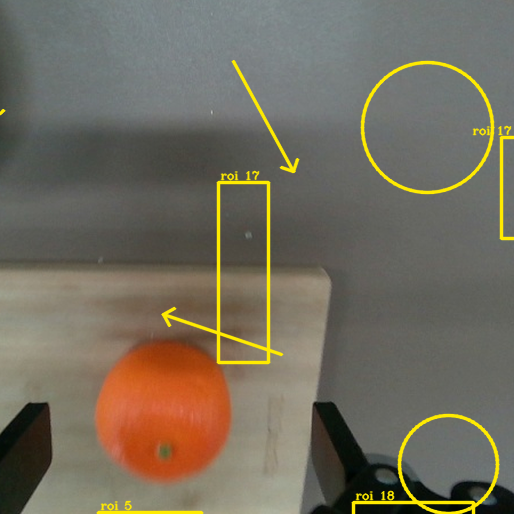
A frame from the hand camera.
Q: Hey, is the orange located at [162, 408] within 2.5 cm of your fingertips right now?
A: no
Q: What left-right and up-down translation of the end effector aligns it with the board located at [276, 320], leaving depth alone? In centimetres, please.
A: 5.0 cm to the right; 0.8 cm up
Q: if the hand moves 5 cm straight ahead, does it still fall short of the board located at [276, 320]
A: yes
